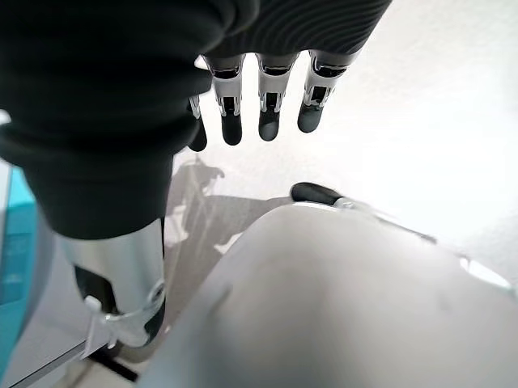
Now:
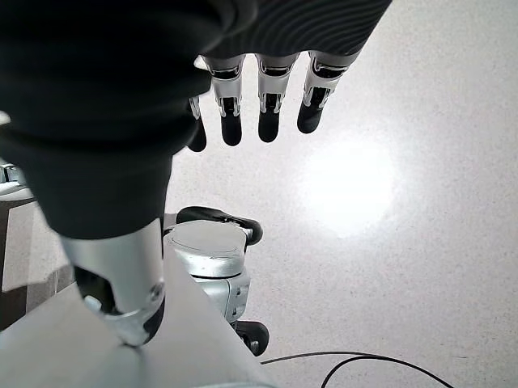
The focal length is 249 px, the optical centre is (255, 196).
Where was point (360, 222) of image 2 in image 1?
[488, 239]
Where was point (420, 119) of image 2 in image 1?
out of view
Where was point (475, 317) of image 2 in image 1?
out of view
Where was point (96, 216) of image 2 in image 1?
on the gripper
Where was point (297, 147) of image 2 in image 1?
[441, 142]
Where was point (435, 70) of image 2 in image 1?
out of view
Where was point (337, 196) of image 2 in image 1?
[470, 204]
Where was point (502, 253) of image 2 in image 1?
out of view
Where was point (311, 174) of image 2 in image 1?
[448, 175]
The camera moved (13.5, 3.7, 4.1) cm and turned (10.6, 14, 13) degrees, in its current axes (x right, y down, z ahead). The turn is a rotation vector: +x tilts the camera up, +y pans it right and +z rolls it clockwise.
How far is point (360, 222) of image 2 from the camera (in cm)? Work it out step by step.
Match in image 1: (488, 239)
Lens distortion: small
Without the rotation = (488, 239) rotated by (-10.6, -14, -13) degrees = (406, 236)
Shift in x = 406 - 360 = 46 px
Pixels from centre = 406 - 255 = 151 px
Depth = (focal length · move right - pixels from centre · move ahead) / shift = (249 · 13.5 - 151 · 4.1) / 46 = (3361.5 - 619.1) / 46 = 2742.4 / 46 = 59.6 cm
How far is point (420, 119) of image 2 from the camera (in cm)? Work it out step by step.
Match in image 1: out of view, so can't triangulate
Depth ≈ 60.6 cm
